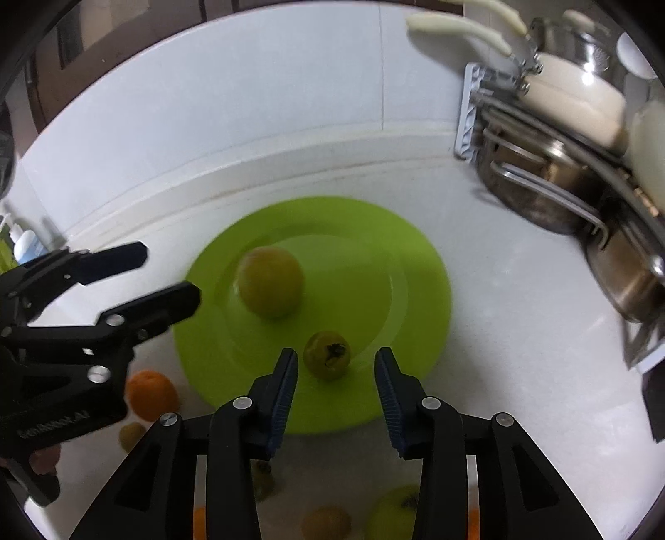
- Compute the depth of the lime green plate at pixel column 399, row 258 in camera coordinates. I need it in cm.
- The distance between the lens and the lime green plate at pixel column 399, row 258 is 20.8 cm.
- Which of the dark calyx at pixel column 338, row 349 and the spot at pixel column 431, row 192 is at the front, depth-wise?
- Between the dark calyx at pixel column 338, row 349 and the spot at pixel column 431, row 192, the one that comes first in depth is the dark calyx at pixel column 338, row 349.
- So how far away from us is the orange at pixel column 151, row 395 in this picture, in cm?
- From the lens, the orange at pixel column 151, row 395 is about 12.6 cm away.
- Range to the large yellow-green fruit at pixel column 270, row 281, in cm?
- The estimated depth of the large yellow-green fruit at pixel column 270, row 281 from the camera is 16.5 cm.
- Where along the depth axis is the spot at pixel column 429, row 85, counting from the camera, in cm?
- The spot at pixel column 429, row 85 lies at roughly 26.6 cm from the camera.
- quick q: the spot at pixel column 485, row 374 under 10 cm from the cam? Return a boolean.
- False
